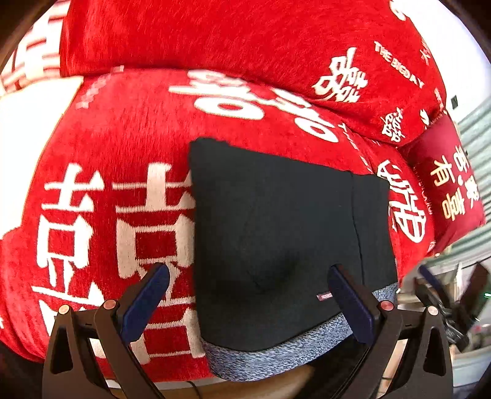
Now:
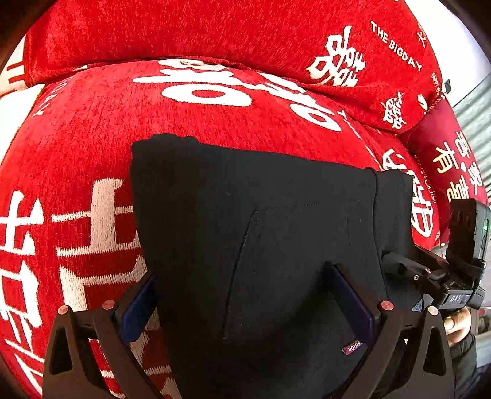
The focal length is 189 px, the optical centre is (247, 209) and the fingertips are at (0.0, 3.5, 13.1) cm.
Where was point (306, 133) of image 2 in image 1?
[304, 143]
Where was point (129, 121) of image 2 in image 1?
[171, 123]
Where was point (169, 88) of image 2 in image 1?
[200, 100]
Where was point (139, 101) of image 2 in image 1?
[177, 108]
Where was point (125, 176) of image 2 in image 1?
[173, 163]
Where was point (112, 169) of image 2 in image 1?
[162, 157]
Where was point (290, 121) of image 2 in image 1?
[293, 133]
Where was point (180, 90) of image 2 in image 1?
[208, 102]
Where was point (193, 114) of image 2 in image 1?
[219, 123]
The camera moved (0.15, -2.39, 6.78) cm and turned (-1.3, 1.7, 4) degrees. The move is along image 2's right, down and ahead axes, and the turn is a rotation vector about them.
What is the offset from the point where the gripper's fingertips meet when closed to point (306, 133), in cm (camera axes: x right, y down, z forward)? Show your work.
Same point in image 1: (304, 143)
Lens distortion: too large to triangulate
Depth by eye: about 24.0 cm
Right of the camera: about 8.2 cm
Down from the camera: about -10.6 cm
Offset = (right, down, depth) - fingertips = (8.2, -10.6, 24.0) - (0.0, 3.5, 13.1) = (8.2, -14.1, 10.9) cm
Between the fingers? no
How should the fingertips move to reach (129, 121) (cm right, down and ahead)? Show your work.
Same point in image 1: (171, 123)
Lens distortion: too large to triangulate
Depth by eye: about 14.6 cm
Right of the camera: about -11.7 cm
Down from the camera: about -8.7 cm
Offset = (right, down, depth) - fingertips = (-11.7, -8.7, 14.6) - (0.0, 3.5, 13.1) = (-11.7, -12.2, 1.5) cm
Between the fingers? no
